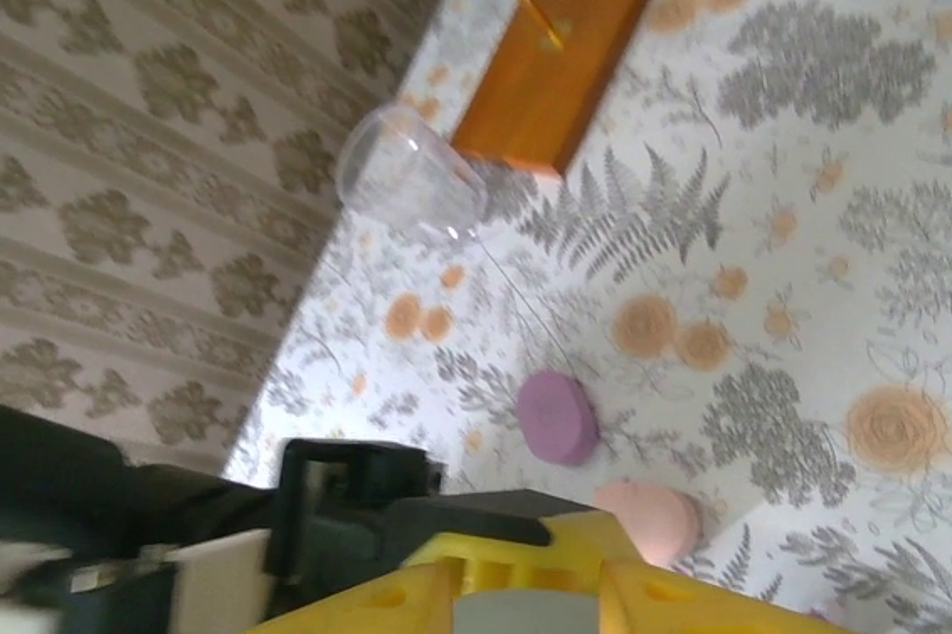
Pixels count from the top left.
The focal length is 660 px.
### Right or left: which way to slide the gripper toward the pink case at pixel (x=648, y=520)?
right

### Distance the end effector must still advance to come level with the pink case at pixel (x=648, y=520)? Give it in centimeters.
19.8 cm

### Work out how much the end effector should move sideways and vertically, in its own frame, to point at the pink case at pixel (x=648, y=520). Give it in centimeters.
6.8 cm right, 15.4 cm down

